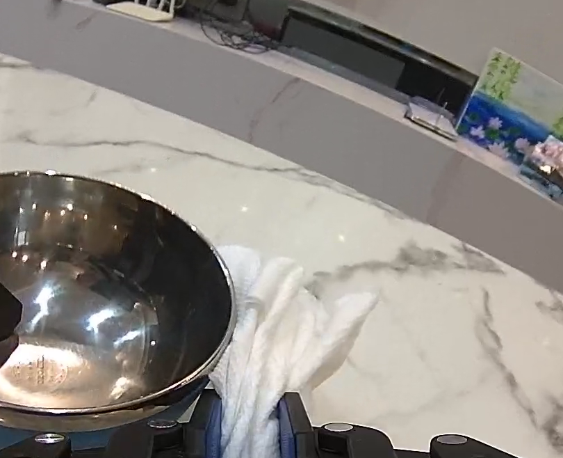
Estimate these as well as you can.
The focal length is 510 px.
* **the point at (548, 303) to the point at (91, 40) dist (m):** 1.490
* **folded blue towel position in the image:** not found
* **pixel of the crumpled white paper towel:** (290, 319)
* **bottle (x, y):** no bottle visible
